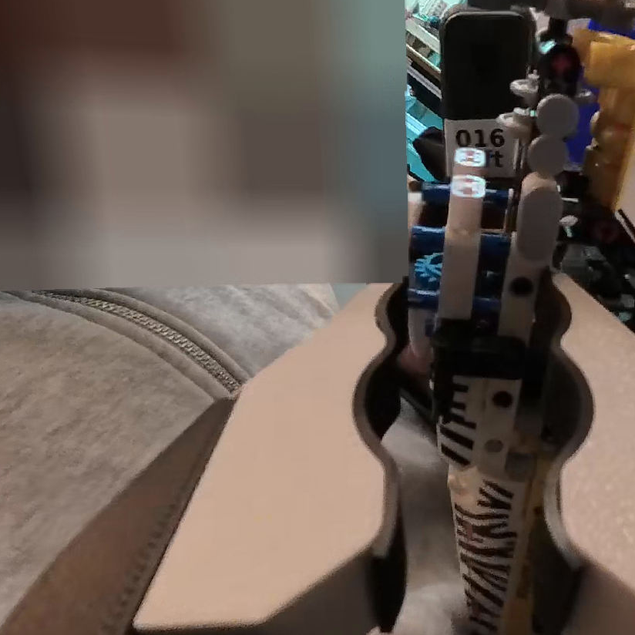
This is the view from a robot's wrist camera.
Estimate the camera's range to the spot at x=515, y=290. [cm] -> 12.4 cm
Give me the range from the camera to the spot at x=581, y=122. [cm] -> 49.5 cm
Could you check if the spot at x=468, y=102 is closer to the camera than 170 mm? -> no
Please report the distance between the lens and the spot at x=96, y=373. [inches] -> 8.5 in
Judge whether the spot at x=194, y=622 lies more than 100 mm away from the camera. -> no
